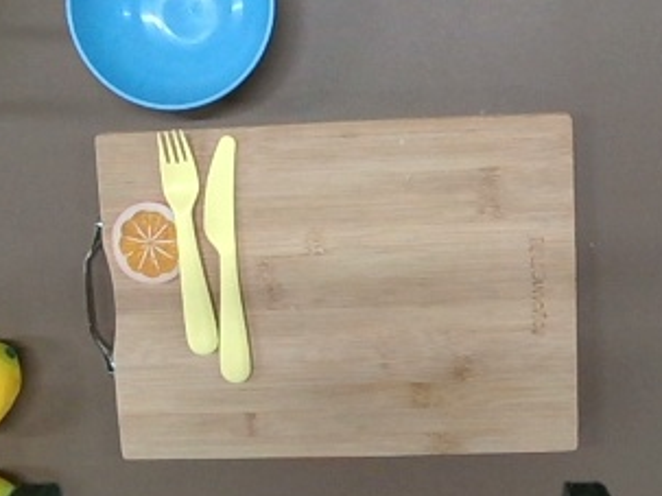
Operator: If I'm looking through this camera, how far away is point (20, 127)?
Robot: 23.9 inches or so.
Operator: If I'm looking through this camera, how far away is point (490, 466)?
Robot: 24.5 inches or so.
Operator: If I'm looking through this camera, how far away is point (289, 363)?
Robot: 24.0 inches or so.
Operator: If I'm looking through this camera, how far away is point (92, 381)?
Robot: 25.2 inches or so.
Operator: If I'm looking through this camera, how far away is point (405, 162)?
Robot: 22.6 inches or so.
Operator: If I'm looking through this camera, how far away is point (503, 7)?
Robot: 22.0 inches or so.
